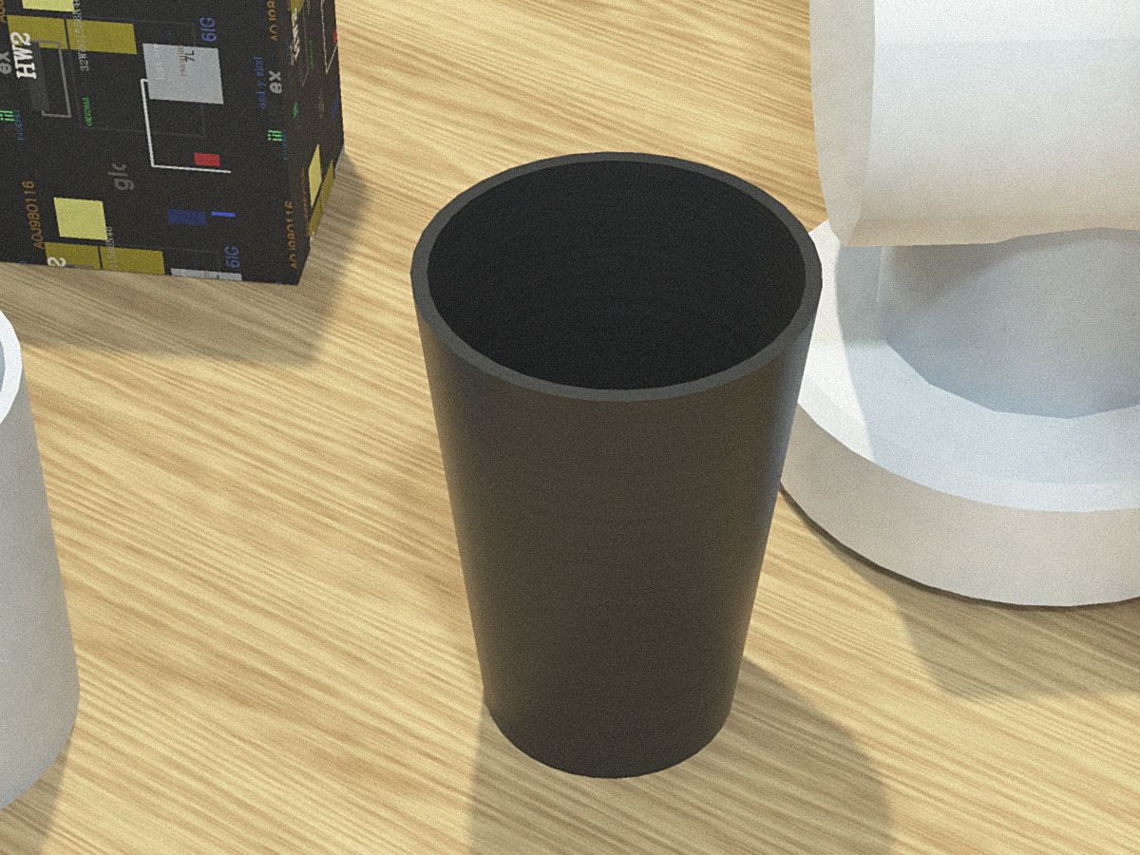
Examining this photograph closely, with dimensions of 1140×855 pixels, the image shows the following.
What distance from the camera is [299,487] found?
569 mm

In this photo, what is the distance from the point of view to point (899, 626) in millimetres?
537

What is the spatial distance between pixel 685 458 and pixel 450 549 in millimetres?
126

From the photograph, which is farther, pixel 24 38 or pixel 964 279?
pixel 24 38

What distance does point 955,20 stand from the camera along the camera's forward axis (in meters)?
0.47

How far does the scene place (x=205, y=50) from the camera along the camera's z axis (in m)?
0.58

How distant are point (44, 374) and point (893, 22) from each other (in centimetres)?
23.6

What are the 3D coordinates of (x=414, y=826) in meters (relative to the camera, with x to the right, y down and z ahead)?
(-0.030, 0.078, 0.495)

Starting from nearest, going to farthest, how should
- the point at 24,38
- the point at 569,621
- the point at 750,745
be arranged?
the point at 569,621
the point at 750,745
the point at 24,38

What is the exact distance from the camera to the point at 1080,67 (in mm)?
468

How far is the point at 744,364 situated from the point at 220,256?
0.22 meters

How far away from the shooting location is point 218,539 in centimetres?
55.7

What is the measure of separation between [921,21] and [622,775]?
0.16 m

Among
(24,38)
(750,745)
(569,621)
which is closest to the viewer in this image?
(569,621)

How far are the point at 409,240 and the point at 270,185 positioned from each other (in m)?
0.05

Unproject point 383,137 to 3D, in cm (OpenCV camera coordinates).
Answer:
(-5.0, -7.7, 67.5)

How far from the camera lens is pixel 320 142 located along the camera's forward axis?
2.091ft

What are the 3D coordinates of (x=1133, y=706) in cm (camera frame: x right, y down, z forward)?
(11.6, 5.7, 51.9)

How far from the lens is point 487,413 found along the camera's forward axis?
0.44 meters

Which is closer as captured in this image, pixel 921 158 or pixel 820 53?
pixel 921 158

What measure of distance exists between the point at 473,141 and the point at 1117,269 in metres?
0.22

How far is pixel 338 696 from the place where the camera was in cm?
52.1
